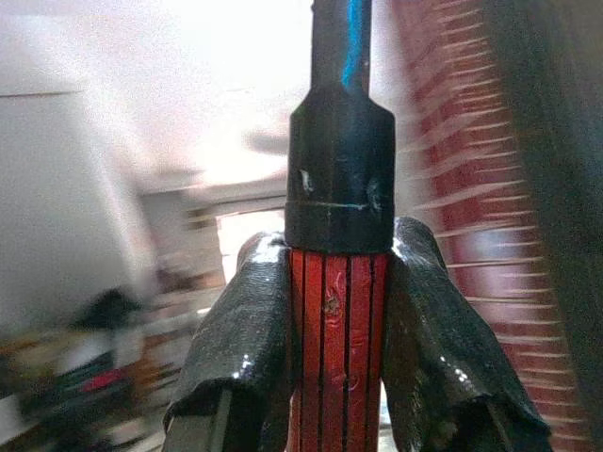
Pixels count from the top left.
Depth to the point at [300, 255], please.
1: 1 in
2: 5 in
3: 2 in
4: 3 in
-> 4: 3 in
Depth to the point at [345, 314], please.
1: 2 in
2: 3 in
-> 2: 3 in
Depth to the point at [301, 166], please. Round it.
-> 3 in
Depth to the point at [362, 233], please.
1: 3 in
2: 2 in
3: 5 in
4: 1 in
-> 1: 3 in
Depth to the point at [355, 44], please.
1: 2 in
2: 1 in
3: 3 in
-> 3: 3 in
